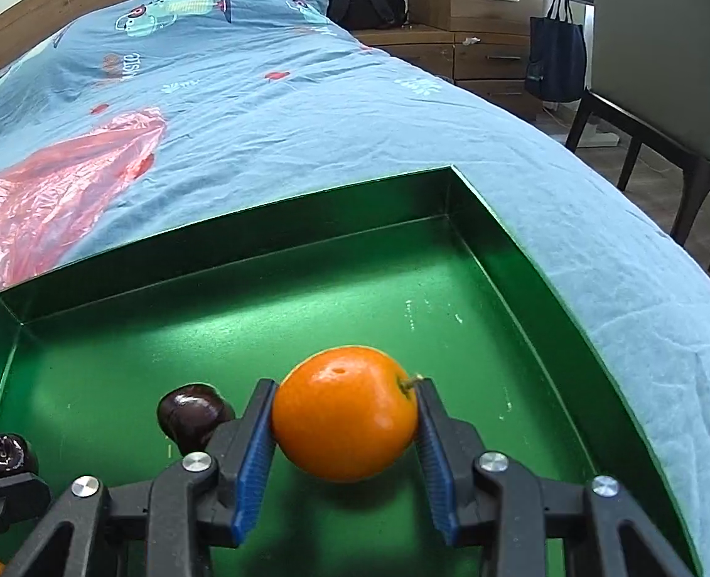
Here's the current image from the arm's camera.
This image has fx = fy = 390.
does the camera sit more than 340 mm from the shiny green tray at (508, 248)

no

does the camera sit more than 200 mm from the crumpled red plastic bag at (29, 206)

yes

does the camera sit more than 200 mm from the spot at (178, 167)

yes

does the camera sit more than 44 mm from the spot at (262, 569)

yes

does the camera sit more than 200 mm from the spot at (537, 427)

no

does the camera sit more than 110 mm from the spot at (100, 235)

yes

